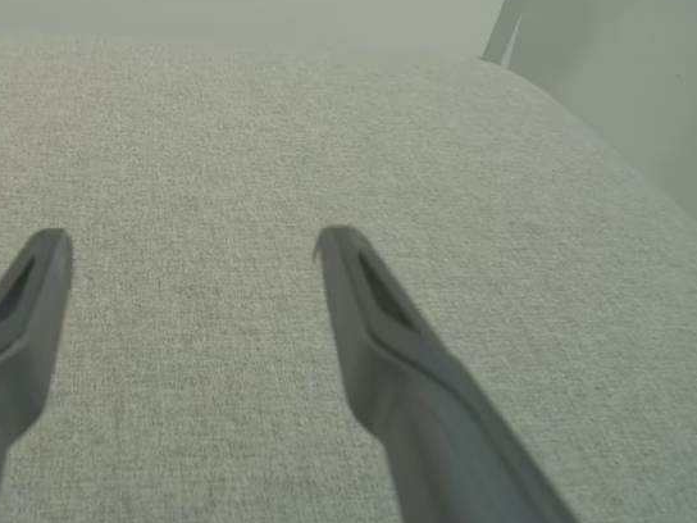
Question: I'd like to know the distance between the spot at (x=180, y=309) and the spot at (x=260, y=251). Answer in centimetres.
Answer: 4.4 cm

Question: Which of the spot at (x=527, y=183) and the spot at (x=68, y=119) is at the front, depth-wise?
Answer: the spot at (x=68, y=119)

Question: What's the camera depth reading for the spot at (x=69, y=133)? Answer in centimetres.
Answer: 27.0 cm

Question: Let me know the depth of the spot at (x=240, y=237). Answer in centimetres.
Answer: 24.8 cm

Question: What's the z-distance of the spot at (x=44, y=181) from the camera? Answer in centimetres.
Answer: 24.1 cm

